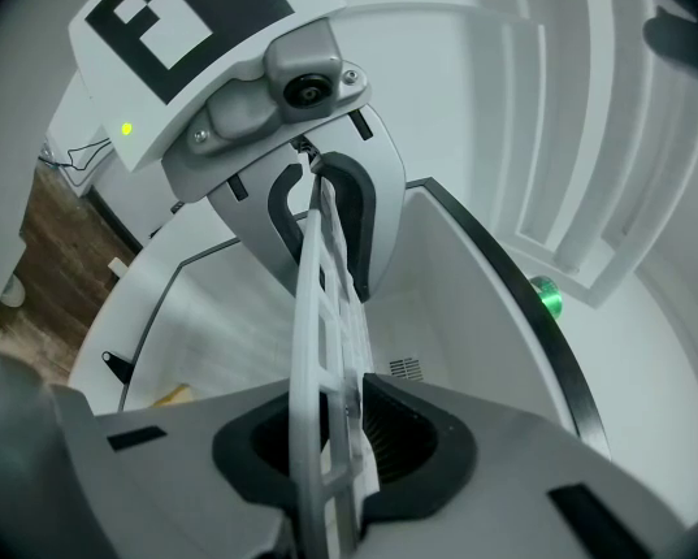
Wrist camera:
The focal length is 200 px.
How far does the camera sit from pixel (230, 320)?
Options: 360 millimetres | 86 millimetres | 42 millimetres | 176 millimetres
360 millimetres
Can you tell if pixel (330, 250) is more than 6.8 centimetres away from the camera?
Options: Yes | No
Yes
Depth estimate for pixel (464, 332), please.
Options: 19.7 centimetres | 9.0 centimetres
19.7 centimetres
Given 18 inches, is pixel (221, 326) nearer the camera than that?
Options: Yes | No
Yes
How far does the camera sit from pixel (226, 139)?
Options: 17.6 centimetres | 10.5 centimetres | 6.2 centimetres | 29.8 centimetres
6.2 centimetres
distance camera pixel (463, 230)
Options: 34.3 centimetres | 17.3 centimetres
17.3 centimetres
